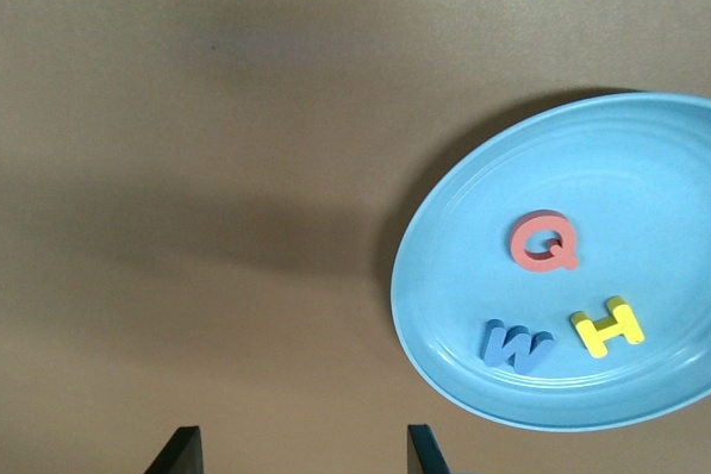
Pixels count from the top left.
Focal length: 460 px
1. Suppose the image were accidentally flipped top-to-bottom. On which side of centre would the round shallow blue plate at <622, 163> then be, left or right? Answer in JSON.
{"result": "right"}
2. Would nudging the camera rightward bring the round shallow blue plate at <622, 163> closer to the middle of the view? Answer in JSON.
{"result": "yes"}
